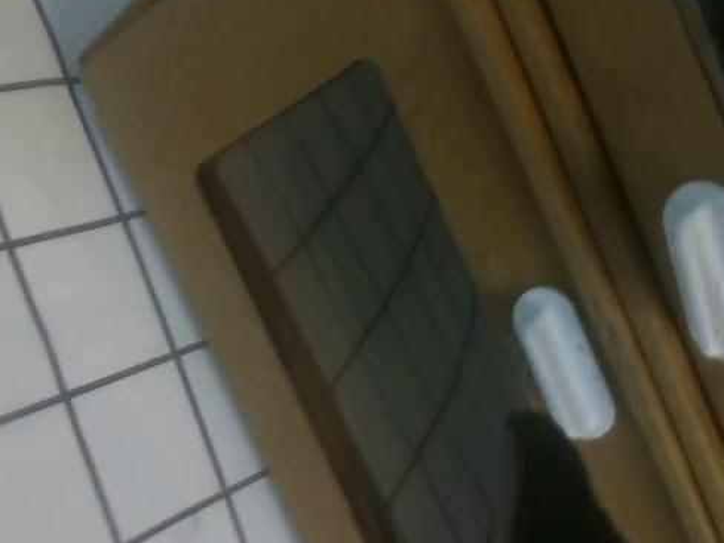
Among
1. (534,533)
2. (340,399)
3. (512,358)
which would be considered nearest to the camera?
(534,533)

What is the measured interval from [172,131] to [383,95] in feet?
0.24

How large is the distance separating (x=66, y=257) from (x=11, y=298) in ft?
0.07

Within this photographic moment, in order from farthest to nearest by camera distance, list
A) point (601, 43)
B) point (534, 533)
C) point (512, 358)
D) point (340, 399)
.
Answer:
point (340, 399), point (512, 358), point (601, 43), point (534, 533)

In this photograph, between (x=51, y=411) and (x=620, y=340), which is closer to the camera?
(x=620, y=340)

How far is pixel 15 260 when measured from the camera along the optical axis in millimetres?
274

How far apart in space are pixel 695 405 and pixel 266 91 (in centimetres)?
13.5

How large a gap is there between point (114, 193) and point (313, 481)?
11.6cm

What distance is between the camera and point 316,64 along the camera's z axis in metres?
0.23

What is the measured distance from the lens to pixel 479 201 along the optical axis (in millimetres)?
220

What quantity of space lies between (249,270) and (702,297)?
0.429 feet

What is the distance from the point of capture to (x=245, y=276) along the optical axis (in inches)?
10.67

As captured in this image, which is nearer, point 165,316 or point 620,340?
point 620,340

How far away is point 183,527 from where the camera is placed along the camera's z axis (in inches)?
11.13

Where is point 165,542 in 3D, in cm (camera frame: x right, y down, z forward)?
(-6.2, 8.6, 27.9)

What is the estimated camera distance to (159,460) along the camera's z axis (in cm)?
28.3

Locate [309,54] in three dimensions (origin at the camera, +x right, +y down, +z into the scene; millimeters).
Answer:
(-14, -56, 234)

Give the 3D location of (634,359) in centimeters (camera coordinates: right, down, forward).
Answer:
(6.2, 2.0, 20.8)

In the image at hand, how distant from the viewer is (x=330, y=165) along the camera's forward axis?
242mm

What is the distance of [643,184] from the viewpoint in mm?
201

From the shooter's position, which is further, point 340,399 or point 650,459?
point 340,399

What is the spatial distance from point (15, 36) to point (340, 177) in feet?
0.42

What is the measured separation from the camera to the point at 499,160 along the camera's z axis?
8.43 inches
